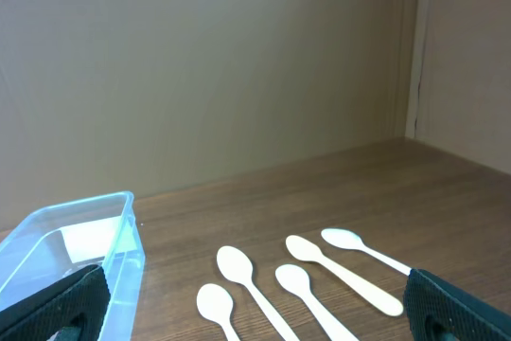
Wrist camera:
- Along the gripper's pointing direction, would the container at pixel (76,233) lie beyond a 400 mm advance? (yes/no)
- No
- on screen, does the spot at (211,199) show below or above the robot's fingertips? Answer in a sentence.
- The spot at (211,199) appears above the robot's fingertips in the picture.
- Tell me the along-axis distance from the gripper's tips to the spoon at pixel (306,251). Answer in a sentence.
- Only counting the approach direction, the spoon at pixel (306,251) is forward of the fingertip plane by 246 mm.
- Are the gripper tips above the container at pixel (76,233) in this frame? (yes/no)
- No.
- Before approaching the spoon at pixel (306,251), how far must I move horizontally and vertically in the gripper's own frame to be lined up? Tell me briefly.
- Go 64 mm to the right and 190 mm down.
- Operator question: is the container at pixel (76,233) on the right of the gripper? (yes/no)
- No
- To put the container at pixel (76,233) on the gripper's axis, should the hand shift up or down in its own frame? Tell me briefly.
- Move down.
